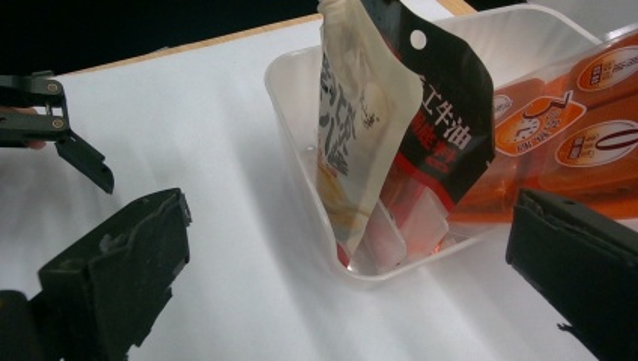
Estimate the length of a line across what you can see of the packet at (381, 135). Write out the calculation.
True size ≈ 7.9 cm
Endpoints: (318, 135), (493, 137)
Apparent size = sqrt((493 - 318)^2 + (137 - 135)^2) = 175 px
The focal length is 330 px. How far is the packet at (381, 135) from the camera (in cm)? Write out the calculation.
Depth = focal length * true size / apparent size = 330 * 7.9 / 175 = 14.9 cm
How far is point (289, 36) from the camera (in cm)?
37.1
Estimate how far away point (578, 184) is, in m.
0.159
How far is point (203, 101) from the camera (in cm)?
31.1
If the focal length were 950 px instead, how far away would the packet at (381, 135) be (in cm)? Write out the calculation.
Depth = focal length * true size / apparent size = 950 * 7.9 / 175 = 42.9 cm
